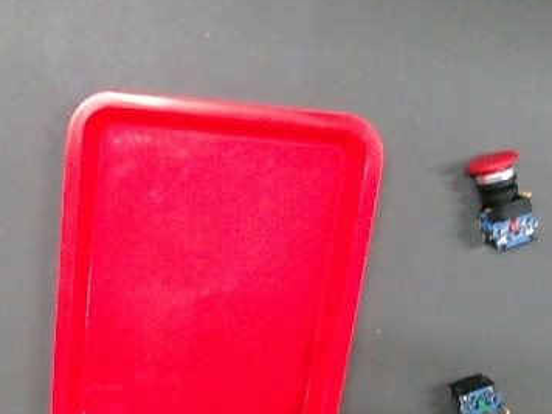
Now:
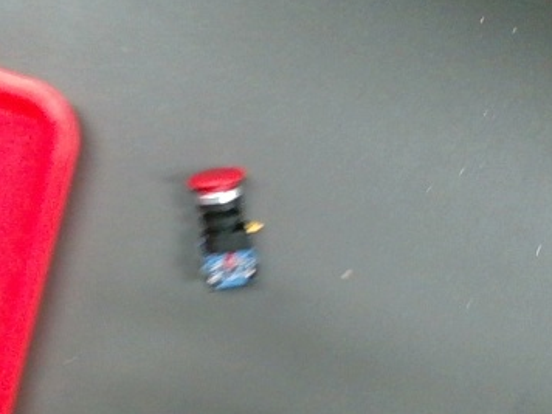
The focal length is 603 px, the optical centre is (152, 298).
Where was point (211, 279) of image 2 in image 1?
[499, 243]
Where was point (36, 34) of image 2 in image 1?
[334, 82]
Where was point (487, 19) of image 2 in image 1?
out of view
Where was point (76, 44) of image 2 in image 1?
[366, 83]
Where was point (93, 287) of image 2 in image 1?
[397, 268]
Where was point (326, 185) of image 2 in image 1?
out of view
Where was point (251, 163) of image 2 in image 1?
[515, 145]
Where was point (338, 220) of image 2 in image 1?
out of view
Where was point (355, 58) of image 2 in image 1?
out of view
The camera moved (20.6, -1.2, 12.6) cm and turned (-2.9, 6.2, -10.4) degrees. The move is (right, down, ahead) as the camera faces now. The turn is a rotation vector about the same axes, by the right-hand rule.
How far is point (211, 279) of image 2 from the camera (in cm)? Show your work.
Match in image 1: (499, 243)
Lens distortion: small
Corrected for the turn = (499, 243) rotated by (2.9, -6.2, 10.4) degrees = (425, 271)
Parallax in x = 425 - 211 = 214 px
Pixels from centre = 425 - 152 = 273 px
Depth = (focal length · move right - pixels from centre · move ahead) / parallax = (603 · 20.6 - 273 · 12.6) / 214 = (12421.8 - 3439.8) / 214 = 8982 / 214 = 42.0 cm
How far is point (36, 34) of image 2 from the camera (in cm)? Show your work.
Match in image 1: (334, 82)
Lens distortion: small
Corrected for the turn = (334, 82) rotated by (2.9, -6.2, 10.4) degrees = (306, 85)
Parallax in x = 306 - 36 = 270 px
Pixels from centre = 306 - 152 = 154 px
Depth = (focal length · move right - pixels from centre · move ahead) / parallax = (603 · 20.6 - 154 · 12.6) / 270 = (12421.8 - 1940.4) / 270 = 10481.4 / 270 = 38.8 cm
